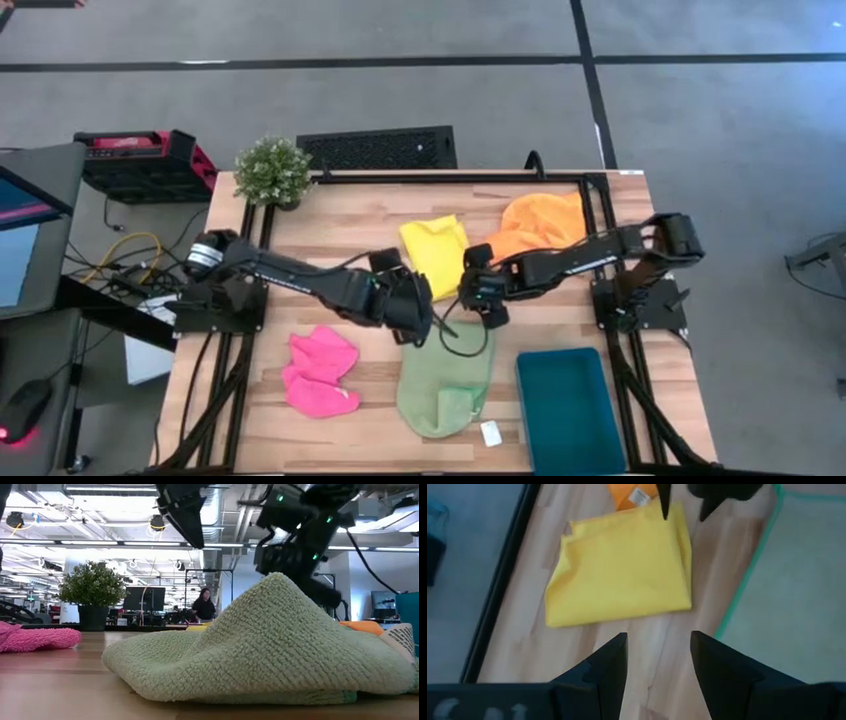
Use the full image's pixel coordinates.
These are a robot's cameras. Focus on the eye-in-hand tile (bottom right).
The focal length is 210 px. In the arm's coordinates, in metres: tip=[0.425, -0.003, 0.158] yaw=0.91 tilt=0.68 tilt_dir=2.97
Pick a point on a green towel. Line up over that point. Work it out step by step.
Green towel: at (793, 582)
Spot straight below the gripper: (695, 650)
Error right in the image ≈ 0.111 m
Error up in the image ≈ 0.070 m
Image right, in the arm's axes = (cos(yaw), sin(yaw)) = (cos(0.91), sin(0.91)) = (0.614, 0.790)
Image up, in the arm's axes = (-sin(yaw), cos(yaw)) = (-0.790, 0.614)
Move = error right * image right + error up * image up = 0.111 * (0.614, 0.790) + 0.070 * (-0.790, 0.614) = (0.013, 0.131) m
Target = tip + move = (0.425, -0.003) + (0.013, 0.131) = (0.438, 0.128) m
Length of the move = sqrt(0.013^2 + 0.131^2) = 0.132 m
Lined up before moving (within 0.02 m)? 0.132 >= 0.02, so no
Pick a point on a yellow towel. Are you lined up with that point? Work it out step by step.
Yellow towel: at (623, 569)
Spot straight below the gripper: (695, 650)
Error right in the image ≈ -0.094 m
Error up in the image ≈ 0.117 m
Image right, in the arm's axes = (cos(yaw), sin(yaw)) = (cos(0.91), sin(0.91)) = (0.614, 0.790)
Image up, in the arm's axes = (-sin(yaw), cos(yaw)) = (-0.790, 0.614)
Move = error right * image right + error up * image up = -0.094 * (0.614, 0.790) + 0.117 * (-0.790, 0.614) = (-0.150, -0.002) m
Target = tip + move = (0.425, -0.003) + (-0.150, -0.002) = (0.275, -0.005) m
Length of the move = sqrt((-0.150)^2 + (-0.002)^2) = 0.150 m
Lined up (within 0.02 m)? 0.150 >= 0.02, so no
